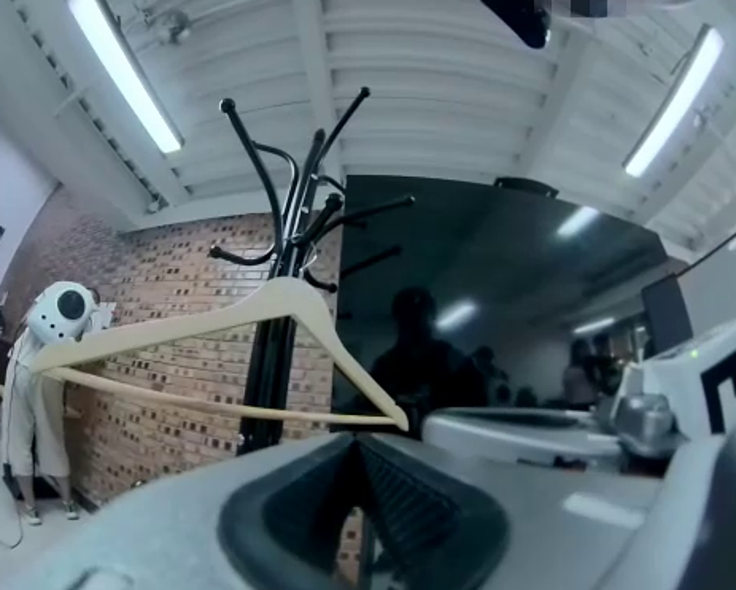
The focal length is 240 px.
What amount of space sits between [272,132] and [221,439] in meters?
1.898

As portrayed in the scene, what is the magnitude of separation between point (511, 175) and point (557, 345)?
1822 mm

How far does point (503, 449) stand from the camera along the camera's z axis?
8.6cm

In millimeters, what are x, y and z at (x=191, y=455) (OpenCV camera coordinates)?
(-870, 796, 849)

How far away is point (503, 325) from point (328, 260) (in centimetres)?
106.5

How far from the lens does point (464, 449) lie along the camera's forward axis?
0.324ft

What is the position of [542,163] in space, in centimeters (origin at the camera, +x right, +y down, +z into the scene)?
(119.3, -90.7, 137.0)

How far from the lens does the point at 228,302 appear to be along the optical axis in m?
1.248

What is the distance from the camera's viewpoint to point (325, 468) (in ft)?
0.254

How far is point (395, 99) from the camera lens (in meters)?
1.269

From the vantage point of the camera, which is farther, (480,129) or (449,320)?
(480,129)

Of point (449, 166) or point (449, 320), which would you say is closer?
point (449, 320)

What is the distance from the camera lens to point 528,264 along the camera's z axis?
0.461 metres

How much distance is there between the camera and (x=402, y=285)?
16.96 inches

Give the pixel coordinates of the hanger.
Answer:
(253, 352)

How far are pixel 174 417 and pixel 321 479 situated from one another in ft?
4.712

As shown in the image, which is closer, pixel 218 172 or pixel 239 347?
pixel 239 347

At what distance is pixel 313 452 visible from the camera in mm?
83
